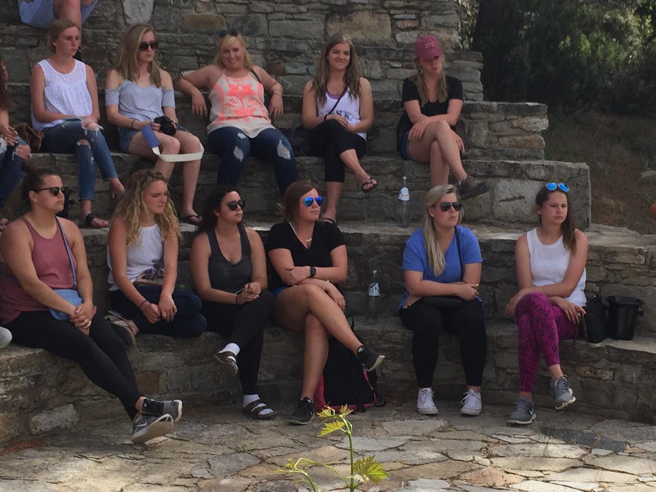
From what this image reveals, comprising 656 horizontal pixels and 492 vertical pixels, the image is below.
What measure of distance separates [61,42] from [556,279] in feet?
10.4

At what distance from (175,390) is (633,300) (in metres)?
2.54

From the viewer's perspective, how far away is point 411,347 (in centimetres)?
648

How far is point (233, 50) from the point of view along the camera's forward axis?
7206mm

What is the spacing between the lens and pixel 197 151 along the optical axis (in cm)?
689

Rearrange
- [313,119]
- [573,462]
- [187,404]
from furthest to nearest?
[313,119]
[187,404]
[573,462]

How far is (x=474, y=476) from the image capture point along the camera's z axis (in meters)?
4.94

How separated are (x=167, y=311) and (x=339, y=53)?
235 cm

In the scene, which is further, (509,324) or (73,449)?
(509,324)

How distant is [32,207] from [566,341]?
294cm

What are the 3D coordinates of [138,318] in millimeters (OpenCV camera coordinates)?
(-967, 371, 5946)

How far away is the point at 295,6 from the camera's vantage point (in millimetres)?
9956

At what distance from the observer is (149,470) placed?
5024 mm

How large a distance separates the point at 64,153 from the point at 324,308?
195 cm

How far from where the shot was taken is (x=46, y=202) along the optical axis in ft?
18.5

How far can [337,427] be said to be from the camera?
1951 millimetres

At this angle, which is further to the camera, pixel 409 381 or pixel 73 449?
pixel 409 381

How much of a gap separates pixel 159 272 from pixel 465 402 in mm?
1744

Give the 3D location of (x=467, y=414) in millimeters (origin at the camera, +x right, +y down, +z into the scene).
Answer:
(736, 888, 6037)

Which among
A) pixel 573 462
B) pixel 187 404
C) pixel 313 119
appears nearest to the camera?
pixel 573 462

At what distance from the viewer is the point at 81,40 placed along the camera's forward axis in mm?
8831

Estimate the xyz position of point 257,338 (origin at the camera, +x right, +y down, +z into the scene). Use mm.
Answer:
(-367, 480, 6029)

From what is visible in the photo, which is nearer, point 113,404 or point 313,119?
point 113,404
